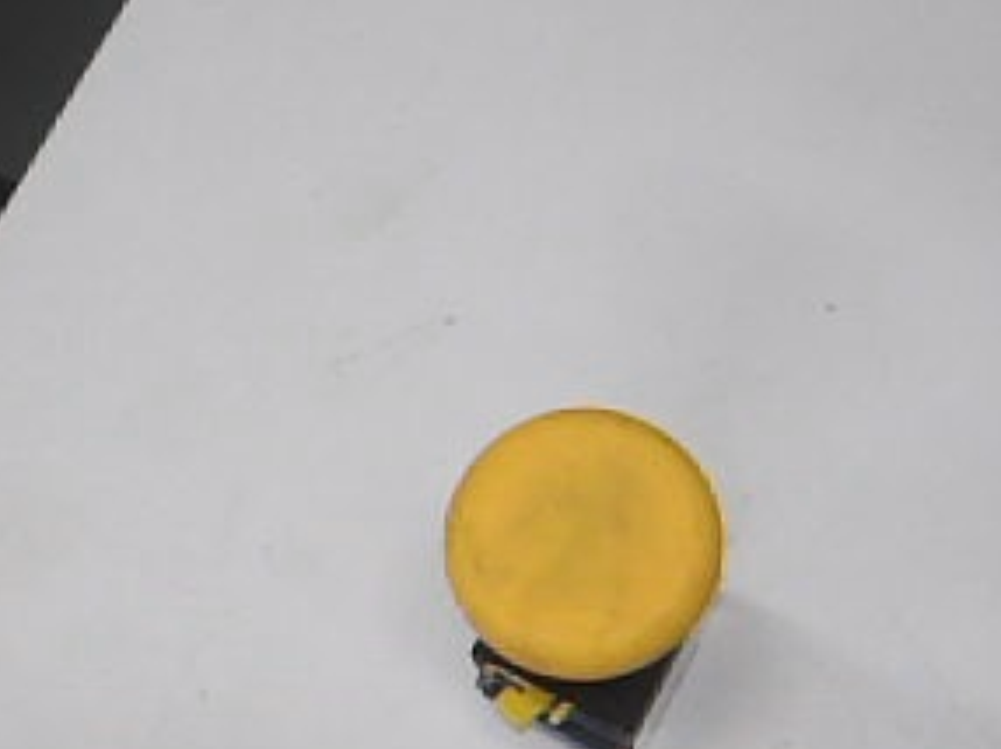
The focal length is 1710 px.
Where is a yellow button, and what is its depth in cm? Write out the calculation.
Position in the image: (582, 519)
Edge pixels: (446, 546), (722, 546)
Apparent size = 722 − 446 = 276 px
Actual size ≈ 3.8 cm
Depth = focal length × actual size / apparent size = 1710 × 3.8 / 276 = 23.5 cm
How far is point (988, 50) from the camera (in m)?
0.334
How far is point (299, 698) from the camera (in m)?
0.308
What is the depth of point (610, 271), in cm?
32.7
